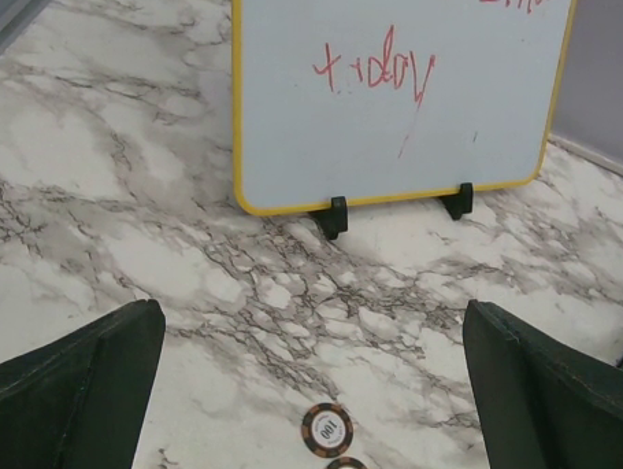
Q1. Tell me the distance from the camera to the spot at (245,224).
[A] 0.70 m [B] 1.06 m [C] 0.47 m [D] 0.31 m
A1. [C] 0.47 m

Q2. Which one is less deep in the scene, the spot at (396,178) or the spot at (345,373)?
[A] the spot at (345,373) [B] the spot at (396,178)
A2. [A] the spot at (345,373)

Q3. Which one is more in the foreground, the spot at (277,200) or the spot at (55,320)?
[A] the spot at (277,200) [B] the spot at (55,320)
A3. [B] the spot at (55,320)

